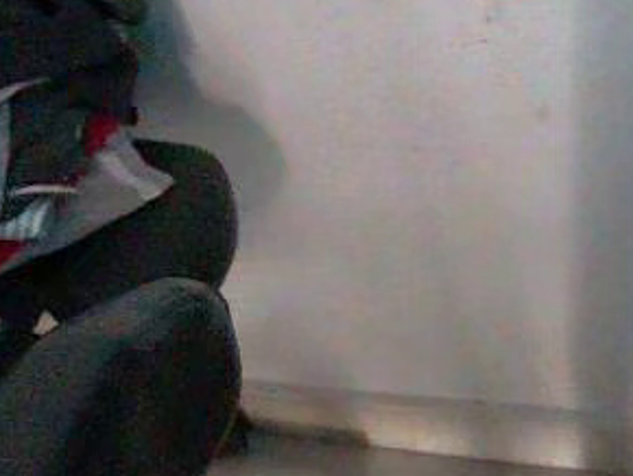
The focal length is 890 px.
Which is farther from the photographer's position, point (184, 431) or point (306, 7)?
point (306, 7)

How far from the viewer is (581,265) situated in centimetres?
82.2

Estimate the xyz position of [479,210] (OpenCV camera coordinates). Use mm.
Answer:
(152, -25, 825)

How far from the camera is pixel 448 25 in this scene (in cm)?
72.4

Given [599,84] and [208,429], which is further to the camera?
[599,84]

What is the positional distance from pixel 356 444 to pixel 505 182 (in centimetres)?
44.6

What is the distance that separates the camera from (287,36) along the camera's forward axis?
30.98 inches

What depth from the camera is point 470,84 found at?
2.457ft

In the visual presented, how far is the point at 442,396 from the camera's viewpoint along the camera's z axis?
3.279 ft

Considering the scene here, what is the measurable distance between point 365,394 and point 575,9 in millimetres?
532

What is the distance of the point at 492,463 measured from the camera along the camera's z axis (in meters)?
1.024

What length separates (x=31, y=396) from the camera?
0.241ft

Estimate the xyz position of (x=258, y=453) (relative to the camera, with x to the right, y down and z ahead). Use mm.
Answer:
(-70, 269, 1126)

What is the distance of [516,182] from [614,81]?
0.134m

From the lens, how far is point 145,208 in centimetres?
70.4

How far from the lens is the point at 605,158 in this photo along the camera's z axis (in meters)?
0.744

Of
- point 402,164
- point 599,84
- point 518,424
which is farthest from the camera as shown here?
point 518,424

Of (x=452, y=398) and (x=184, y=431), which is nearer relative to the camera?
(x=184, y=431)

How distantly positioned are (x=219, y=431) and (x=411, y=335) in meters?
0.864

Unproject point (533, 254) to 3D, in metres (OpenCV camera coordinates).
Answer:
(0.206, 0.015, 0.832)

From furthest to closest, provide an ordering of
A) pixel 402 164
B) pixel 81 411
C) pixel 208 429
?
pixel 402 164 → pixel 208 429 → pixel 81 411

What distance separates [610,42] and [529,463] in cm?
53.3

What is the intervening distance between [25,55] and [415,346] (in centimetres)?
48.9
